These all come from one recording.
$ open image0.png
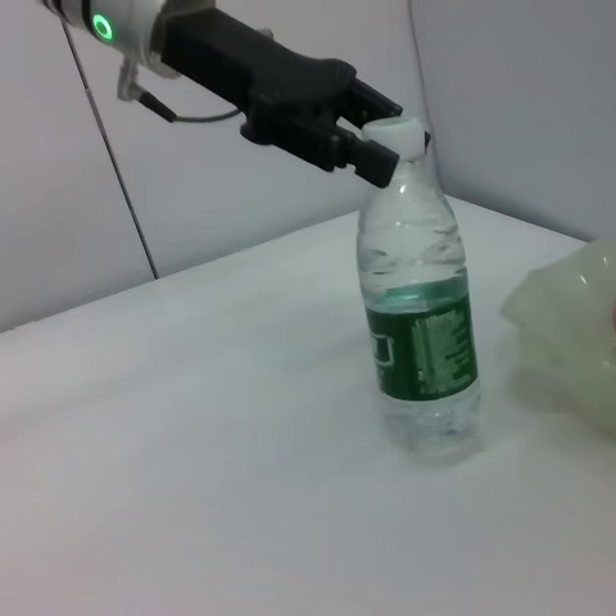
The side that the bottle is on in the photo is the right.
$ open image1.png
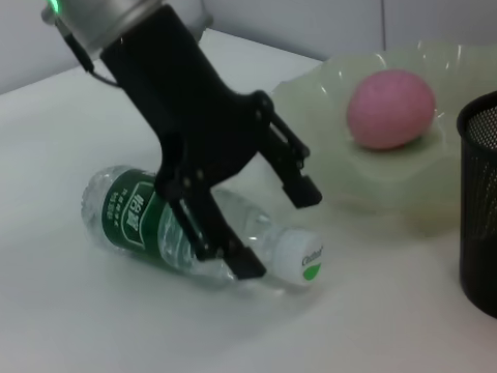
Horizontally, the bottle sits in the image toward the left.
